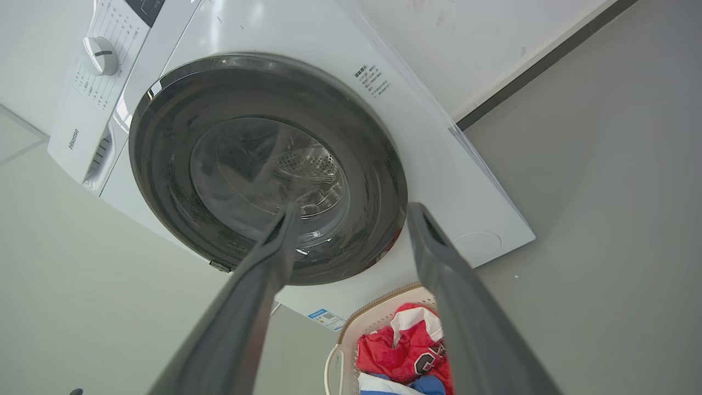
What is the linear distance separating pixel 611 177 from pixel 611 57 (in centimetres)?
42.6

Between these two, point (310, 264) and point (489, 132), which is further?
point (489, 132)

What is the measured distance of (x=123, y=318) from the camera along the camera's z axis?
3.426 feet

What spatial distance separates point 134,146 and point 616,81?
3.554 ft

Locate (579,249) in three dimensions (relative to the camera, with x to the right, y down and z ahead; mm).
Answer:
(449, 106, 506)

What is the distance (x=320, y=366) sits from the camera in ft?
2.720

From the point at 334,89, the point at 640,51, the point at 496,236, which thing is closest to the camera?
the point at 334,89

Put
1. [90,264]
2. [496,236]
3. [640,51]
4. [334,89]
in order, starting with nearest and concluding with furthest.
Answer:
[334,89], [496,236], [640,51], [90,264]

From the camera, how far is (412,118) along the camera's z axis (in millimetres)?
411

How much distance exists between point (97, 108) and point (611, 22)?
4.388ft

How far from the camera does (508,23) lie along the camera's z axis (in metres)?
0.822

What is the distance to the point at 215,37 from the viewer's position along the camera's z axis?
0.365 metres

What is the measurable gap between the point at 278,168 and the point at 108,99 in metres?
0.292

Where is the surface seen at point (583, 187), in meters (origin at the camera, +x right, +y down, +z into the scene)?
(0.514, -0.014, 0.571)

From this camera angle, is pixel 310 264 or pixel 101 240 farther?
pixel 101 240

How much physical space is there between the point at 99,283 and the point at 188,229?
82.8 cm

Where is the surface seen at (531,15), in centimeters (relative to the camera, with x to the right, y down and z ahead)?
(56.8, -55.0, 80.4)

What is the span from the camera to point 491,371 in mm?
54

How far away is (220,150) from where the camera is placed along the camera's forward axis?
0.488 metres

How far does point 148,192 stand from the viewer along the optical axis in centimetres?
48.8

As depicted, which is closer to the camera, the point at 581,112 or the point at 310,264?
the point at 310,264

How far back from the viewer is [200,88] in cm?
36.7

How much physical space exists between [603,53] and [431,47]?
0.489 metres
